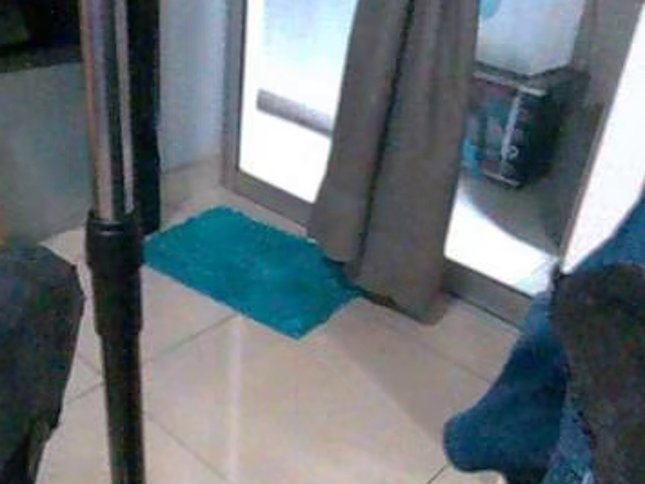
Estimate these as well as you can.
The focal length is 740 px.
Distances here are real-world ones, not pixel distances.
The Euclidean distance from point (422, 157) to point (442, 90) measures 12.3 cm.
The 3D distance between point (102, 97) and point (355, 79) comes to 101.3 cm.
Weighing point (102, 97) against point (442, 90) for camera distance, the nearer is point (102, 97).
By my estimate, point (355, 79) is 132.2 cm from the camera.
The photo places point (596, 352) at a depth of 9.6 cm.
Point (17, 352) is at a depth of 7.6 cm.
Point (631, 141) sits 85.9 cm from the camera.
